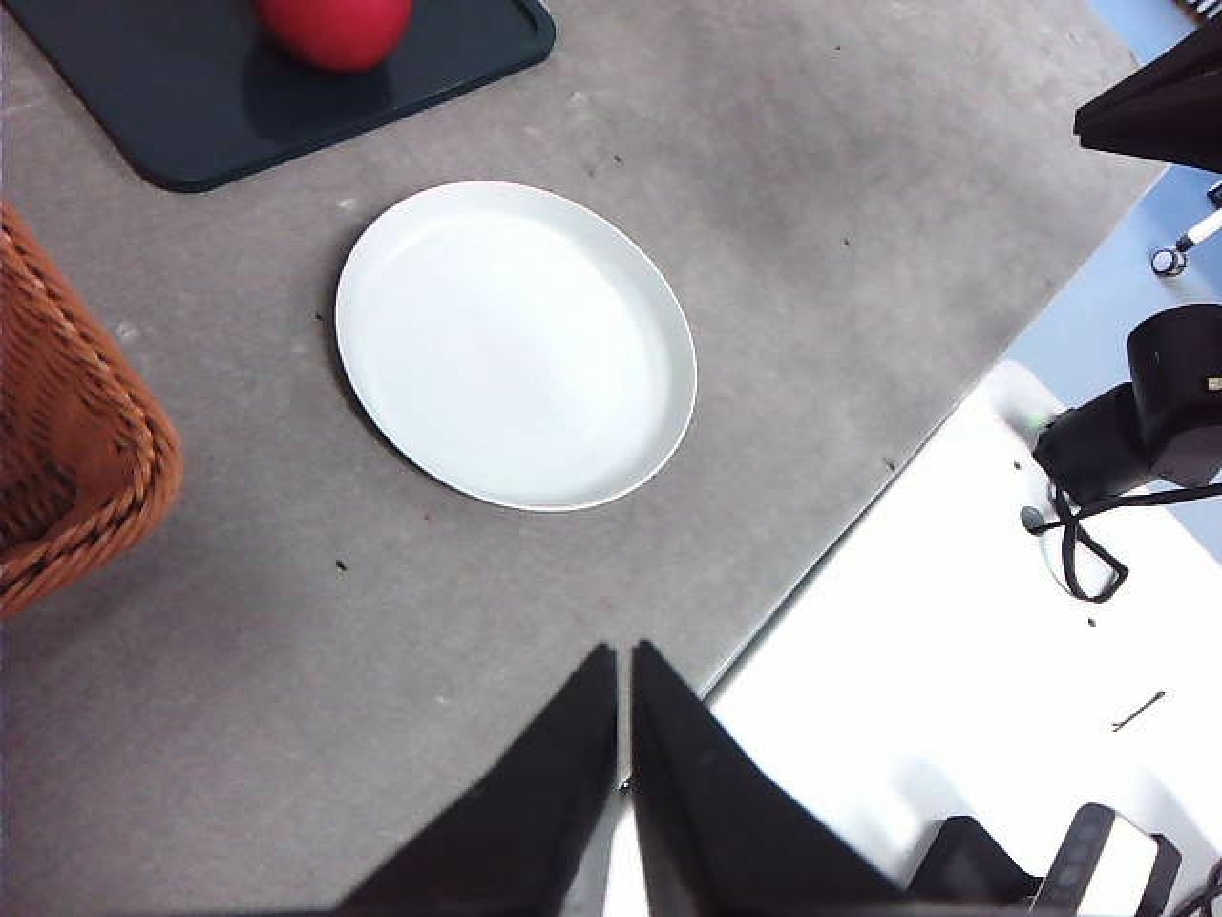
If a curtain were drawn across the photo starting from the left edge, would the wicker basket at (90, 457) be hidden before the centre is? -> yes
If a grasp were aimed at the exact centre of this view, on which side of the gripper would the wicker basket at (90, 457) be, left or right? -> left
